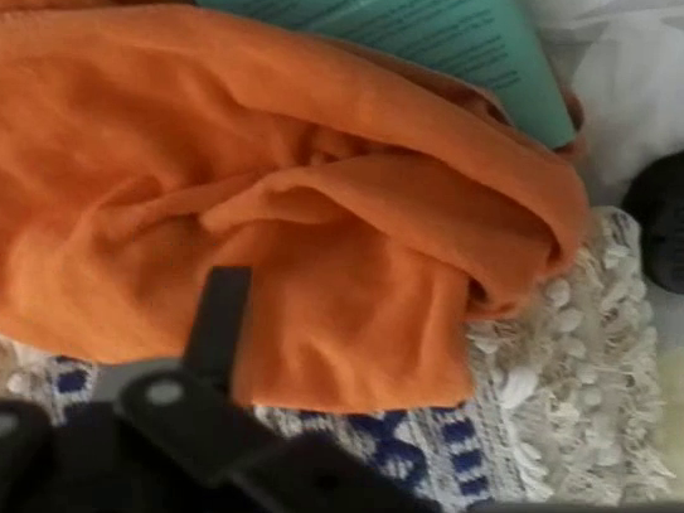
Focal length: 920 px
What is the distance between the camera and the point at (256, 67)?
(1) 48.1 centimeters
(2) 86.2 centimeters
1
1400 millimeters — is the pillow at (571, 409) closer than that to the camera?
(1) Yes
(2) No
1
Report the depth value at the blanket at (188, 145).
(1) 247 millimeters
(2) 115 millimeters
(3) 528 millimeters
3
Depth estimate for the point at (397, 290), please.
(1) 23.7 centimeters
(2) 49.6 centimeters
2
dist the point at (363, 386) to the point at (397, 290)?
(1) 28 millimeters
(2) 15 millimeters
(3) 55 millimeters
3
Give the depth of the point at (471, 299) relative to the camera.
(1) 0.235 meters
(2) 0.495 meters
2
